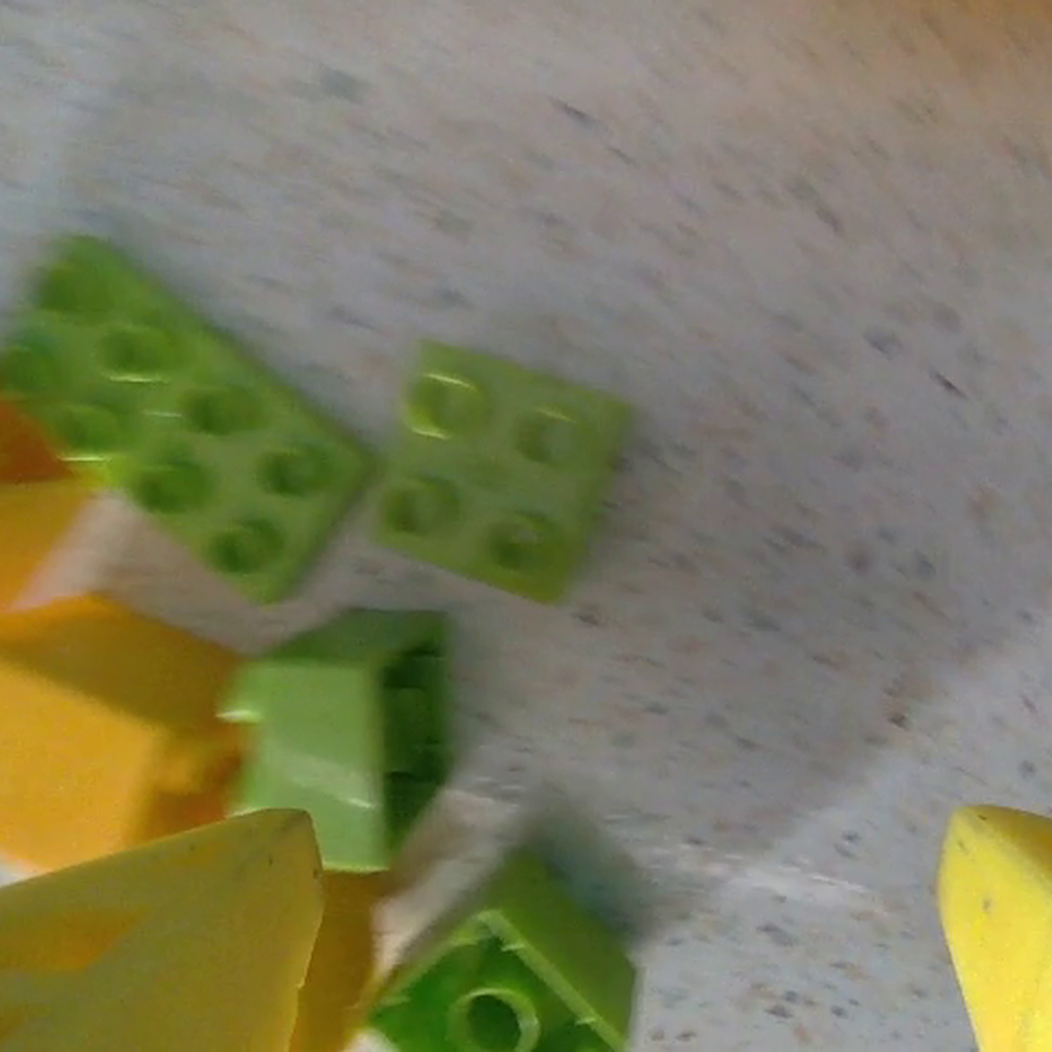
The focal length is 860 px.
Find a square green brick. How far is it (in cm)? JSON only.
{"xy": [500, 467], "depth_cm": 12.3}
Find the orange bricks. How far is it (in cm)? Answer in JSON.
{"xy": [42, 726], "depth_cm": 12.7}
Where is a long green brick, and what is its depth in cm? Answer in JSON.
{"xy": [187, 452], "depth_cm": 14.0}
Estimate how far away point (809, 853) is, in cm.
14.7
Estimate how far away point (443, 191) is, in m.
0.140
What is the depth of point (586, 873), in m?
0.152
